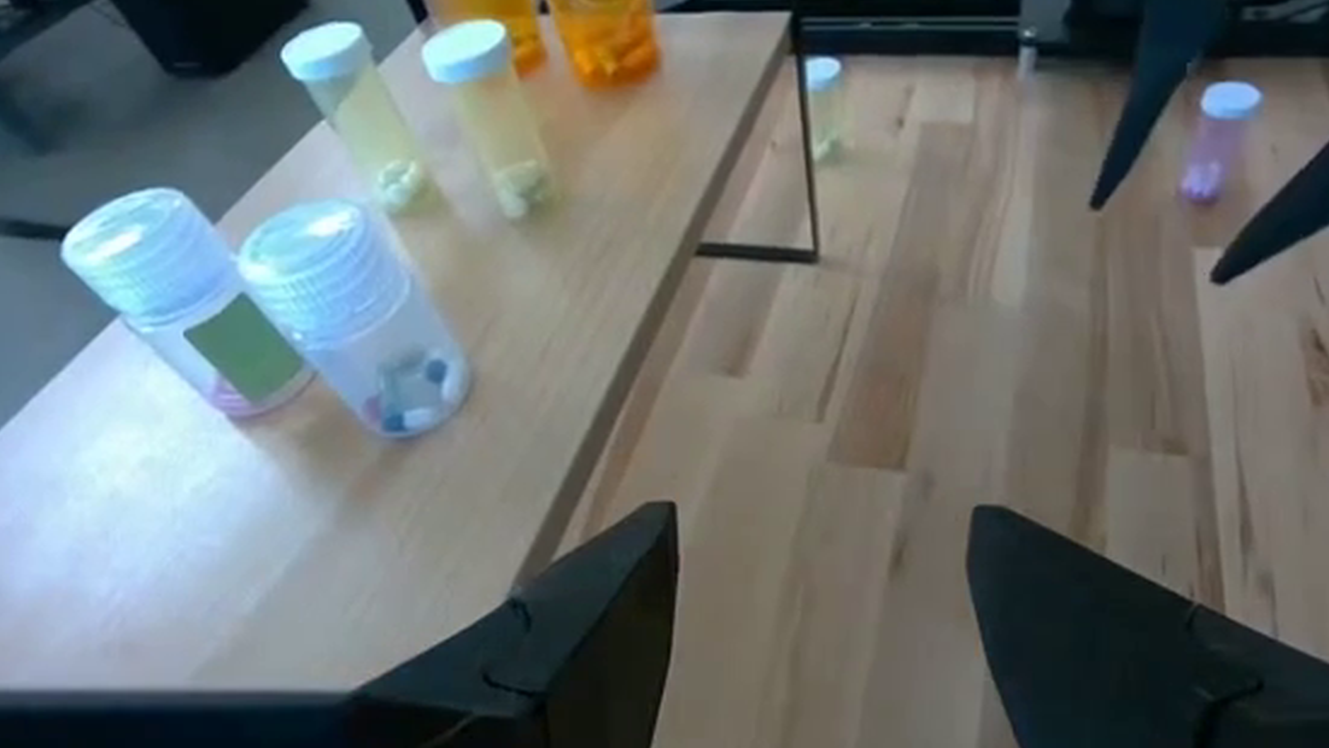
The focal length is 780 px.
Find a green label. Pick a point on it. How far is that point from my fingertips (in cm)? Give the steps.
Where the fingertips would meet: pixel (839, 543), depth ≈ 11.0 cm
Green label: pixel (235, 339), depth ≈ 21.5 cm
Forward = object depth - fingertip depth = 21.5 - 11.0 = 10.5 cm
Right of the fingertips ≈ -15.8 cm
Down from the fingertips ≈ -3.8 cm
Total distance = sqrt(forward^2 + right^2 + down^2) = sqrt(10.5^2 + (-15.8)^2 + (-3.8)^2) = 19.3 cm
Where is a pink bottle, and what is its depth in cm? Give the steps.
Location: (1231, 100)
Edge pixels: (1192, 201), (1237, 84)
Size in the image = sqrt((1237 - 1192)^2 + (201 - 84)^2) = 125 px
Real size ≈ 6.5 cm
Depth = focal length * real size / size in the image = 780 * 6.5 / 125 = 40.6 cm
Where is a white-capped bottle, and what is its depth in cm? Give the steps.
Location: (336, 288)
Edge pixels: (280, 216), (442, 420)
Size in the image = sqrt((442 - 280)^2 + (420 - 216)^2) = 260 px
Real size ≈ 6.5 cm
Depth = focal length * real size / size in the image = 780 * 6.5 / 260 = 19.5 cm
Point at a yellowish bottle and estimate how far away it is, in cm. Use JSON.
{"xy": [464, 51], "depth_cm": 23.6}
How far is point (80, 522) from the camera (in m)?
0.219
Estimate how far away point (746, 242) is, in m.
0.481
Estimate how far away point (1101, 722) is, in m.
0.073
